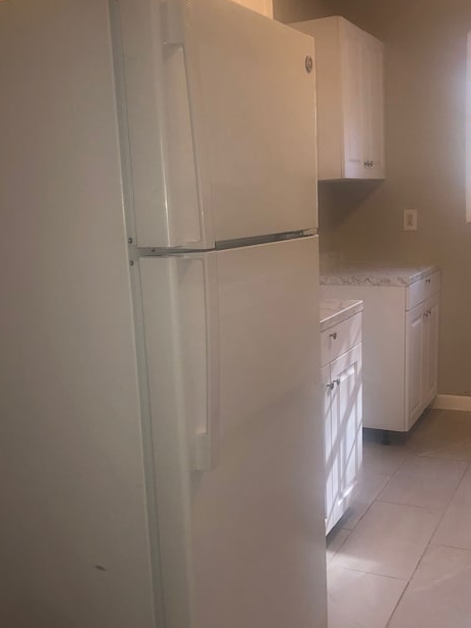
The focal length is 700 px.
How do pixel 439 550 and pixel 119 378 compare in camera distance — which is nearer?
pixel 119 378

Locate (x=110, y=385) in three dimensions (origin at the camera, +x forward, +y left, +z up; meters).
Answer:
(1.38, 0.25, -0.14)

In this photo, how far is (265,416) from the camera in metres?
1.61

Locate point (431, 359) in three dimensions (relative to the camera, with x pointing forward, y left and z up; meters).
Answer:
(3.95, -1.12, -0.26)

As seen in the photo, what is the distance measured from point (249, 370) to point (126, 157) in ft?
1.72

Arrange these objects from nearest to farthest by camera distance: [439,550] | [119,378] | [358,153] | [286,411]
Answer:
1. [119,378]
2. [286,411]
3. [439,550]
4. [358,153]

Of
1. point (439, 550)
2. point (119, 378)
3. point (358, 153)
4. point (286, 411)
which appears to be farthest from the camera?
point (358, 153)

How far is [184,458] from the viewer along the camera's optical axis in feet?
4.40

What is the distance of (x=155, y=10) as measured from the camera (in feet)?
4.06

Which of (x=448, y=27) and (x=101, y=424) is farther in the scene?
(x=448, y=27)

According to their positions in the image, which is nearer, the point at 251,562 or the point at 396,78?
the point at 251,562

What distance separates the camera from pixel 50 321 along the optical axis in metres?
1.42

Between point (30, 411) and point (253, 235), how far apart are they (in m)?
0.61

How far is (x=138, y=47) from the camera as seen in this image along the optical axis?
125 centimetres

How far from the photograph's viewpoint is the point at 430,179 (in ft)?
13.2

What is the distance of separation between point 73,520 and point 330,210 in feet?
9.93

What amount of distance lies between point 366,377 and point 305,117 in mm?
2057

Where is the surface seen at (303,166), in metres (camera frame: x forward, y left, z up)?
(1.74, -0.17, 0.36)

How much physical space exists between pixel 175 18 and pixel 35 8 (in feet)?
0.91

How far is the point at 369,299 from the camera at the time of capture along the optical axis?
3.51 meters

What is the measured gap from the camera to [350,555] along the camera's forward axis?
8.41 ft

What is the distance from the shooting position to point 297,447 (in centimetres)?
179

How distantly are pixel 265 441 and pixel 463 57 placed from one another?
3031mm
